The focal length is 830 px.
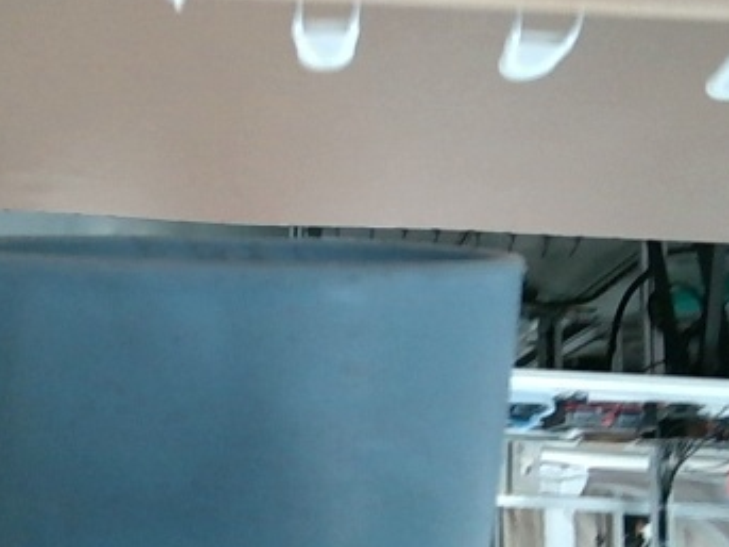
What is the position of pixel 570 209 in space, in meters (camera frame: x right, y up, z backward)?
(0.202, 0.062, -0.842)

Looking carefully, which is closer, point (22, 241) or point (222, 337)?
point (222, 337)

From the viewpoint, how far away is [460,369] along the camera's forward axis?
0.091 metres

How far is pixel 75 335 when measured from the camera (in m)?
0.083

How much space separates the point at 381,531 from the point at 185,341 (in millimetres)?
30

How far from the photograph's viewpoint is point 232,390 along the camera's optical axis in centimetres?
8.2

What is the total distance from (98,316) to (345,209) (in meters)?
0.781

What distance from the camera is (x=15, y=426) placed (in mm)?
86

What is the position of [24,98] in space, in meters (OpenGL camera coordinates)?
(-0.270, 0.138, -0.637)

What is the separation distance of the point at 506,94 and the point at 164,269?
566 mm

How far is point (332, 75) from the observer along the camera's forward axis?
23.59 inches

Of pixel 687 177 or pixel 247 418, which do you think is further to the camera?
pixel 687 177

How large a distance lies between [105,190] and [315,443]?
78.9 centimetres

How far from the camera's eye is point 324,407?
0.084 metres

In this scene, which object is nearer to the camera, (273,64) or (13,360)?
(13,360)

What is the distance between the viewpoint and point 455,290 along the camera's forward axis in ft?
0.292

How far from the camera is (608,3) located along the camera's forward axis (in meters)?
0.209
